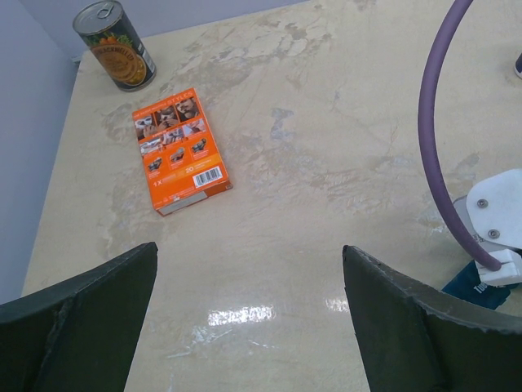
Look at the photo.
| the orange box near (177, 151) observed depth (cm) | 41.8 |
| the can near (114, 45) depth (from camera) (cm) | 45.2 |
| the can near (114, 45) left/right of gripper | left |
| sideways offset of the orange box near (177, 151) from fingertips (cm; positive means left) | +10.6 |
